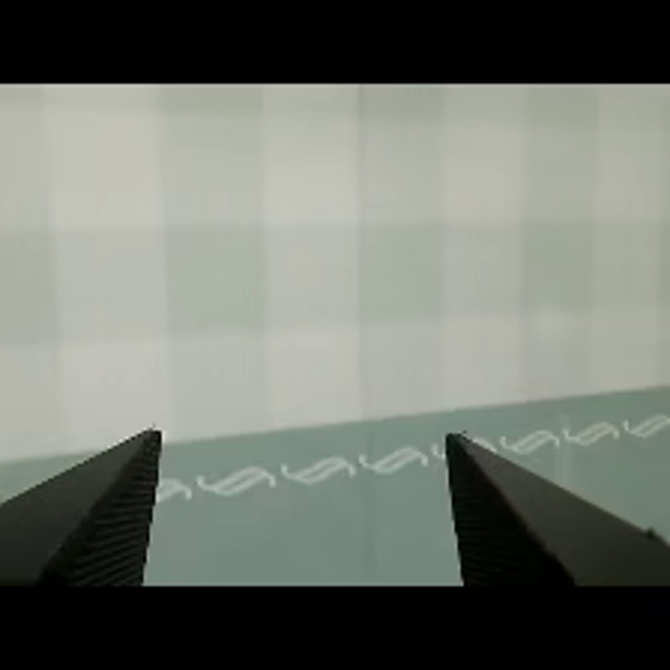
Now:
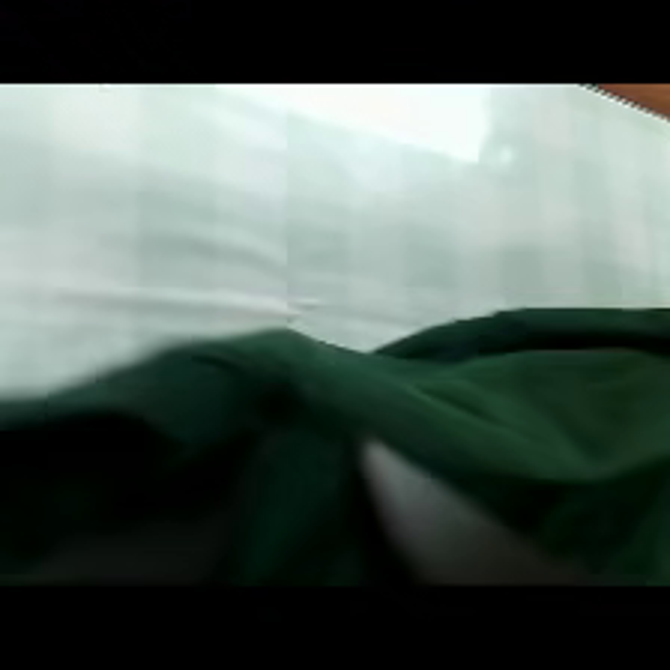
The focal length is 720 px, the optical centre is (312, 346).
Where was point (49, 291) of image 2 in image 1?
out of view
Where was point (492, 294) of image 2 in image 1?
out of view
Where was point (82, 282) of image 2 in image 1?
out of view
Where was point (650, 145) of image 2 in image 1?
out of view
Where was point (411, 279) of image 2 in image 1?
out of view
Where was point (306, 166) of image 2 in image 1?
out of view
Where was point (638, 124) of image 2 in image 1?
out of view
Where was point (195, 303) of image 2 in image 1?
out of view
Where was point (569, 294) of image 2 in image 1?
out of view
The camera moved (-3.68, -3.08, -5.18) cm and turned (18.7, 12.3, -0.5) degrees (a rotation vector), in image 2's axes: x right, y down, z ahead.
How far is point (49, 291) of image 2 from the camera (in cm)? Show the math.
In image 1: out of view, so can't triangulate
Estimated depth ≈ 29.8 cm
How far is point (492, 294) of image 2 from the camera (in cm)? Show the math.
In image 1: out of view, so can't triangulate
Estimated depth ≈ 43.5 cm
